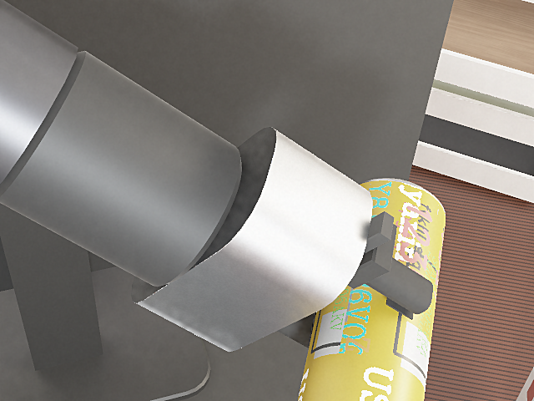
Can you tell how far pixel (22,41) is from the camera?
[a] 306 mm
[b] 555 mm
a
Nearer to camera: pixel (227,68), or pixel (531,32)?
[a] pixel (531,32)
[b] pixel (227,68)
b
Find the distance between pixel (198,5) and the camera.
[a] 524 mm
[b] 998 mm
a
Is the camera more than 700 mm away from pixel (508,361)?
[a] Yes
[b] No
a
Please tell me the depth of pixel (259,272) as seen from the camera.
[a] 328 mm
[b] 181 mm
a
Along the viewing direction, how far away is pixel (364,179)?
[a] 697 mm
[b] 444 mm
a
